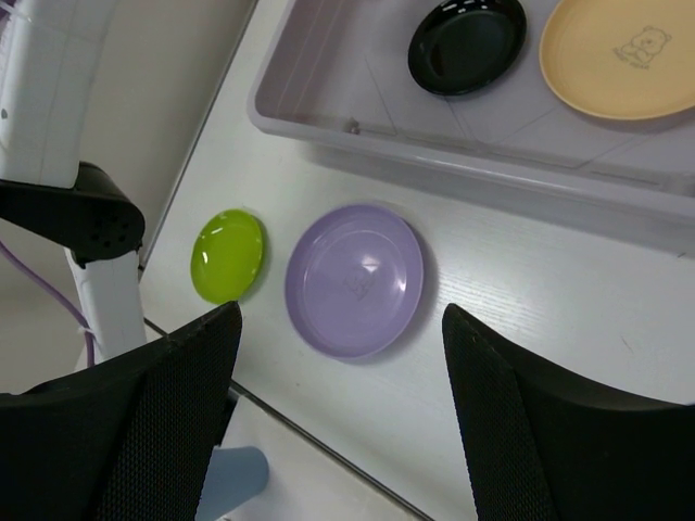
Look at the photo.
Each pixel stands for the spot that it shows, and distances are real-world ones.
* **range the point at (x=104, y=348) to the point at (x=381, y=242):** 33.8 centimetres.
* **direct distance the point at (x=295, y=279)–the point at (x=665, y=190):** 43.4 centimetres.
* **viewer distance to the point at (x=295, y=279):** 58.8 centimetres.
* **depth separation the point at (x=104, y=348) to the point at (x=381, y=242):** 9.2 centimetres.
